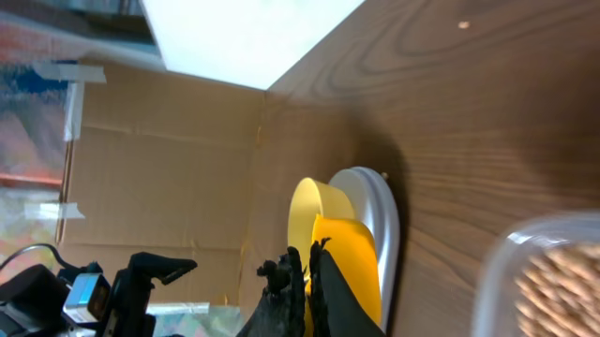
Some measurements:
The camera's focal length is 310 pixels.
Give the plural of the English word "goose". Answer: geese
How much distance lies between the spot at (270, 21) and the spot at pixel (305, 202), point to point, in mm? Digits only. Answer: 385
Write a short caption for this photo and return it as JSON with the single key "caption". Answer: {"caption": "A black gripper at work over a tabletop beside a cardboard panel"}
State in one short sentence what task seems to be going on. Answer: A gripper seems to be handling a yellow scoop-like object, perhaps to move small pieces from a container.
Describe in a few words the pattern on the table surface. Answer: dark brown wood grain
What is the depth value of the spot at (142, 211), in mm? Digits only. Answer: 1027
